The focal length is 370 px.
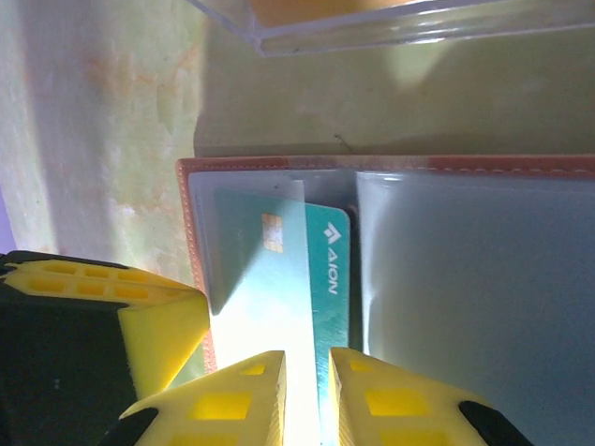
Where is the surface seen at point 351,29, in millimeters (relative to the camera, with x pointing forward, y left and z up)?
(86, -13, 46)

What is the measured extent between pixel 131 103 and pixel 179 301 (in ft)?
0.33

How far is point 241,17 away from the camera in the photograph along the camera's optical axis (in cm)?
11.0

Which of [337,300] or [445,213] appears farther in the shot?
[337,300]

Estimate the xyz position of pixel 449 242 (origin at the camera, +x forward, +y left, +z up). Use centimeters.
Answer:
(7.7, -3.2, -0.4)

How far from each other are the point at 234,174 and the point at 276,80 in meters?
0.03

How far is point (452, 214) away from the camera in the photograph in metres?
0.08

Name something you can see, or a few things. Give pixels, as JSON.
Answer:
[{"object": "clear sheet", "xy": [373, 22]}]

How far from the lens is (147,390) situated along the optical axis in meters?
0.11

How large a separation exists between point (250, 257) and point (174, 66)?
3.19 inches

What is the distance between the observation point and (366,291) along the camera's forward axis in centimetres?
9.4

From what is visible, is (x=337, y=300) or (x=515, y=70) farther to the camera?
(x=337, y=300)

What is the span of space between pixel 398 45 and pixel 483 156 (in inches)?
1.20

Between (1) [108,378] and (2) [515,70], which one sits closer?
(2) [515,70]

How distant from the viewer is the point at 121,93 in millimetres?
175

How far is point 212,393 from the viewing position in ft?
0.23

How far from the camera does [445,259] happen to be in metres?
0.08

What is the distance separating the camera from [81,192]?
249 mm
